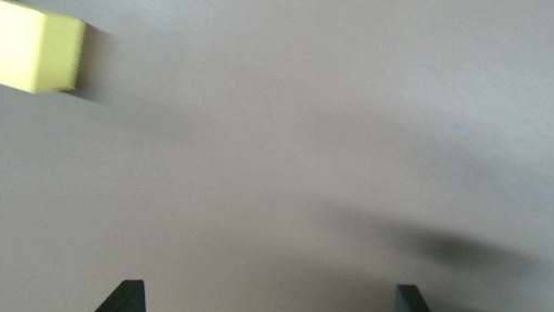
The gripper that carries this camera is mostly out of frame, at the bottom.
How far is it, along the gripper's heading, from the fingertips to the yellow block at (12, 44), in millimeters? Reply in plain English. The forward distance from the fingertips along the gripper's axis to the yellow block at (12, 44) is 157 mm.
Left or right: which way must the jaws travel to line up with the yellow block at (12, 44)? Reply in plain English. The yellow block at (12, 44) lies to the gripper's left.
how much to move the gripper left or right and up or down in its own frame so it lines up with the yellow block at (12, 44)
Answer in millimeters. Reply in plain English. To line the gripper up with the yellow block at (12, 44) in its own frame, it should move 200 mm to the left and 123 mm up.
